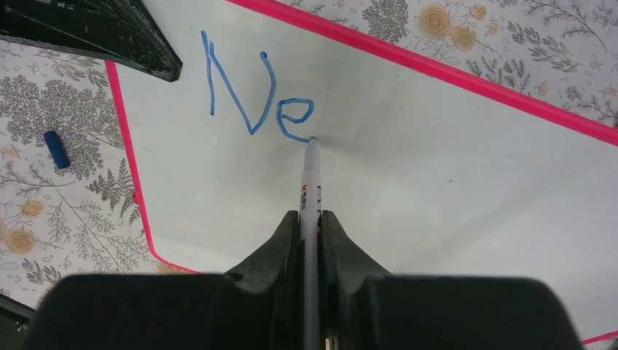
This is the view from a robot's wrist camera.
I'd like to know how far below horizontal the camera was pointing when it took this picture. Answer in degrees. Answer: approximately 87 deg
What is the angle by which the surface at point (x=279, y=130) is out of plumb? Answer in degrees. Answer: approximately 44 deg
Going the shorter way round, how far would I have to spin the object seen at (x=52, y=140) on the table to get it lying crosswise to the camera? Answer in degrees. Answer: approximately 72 deg
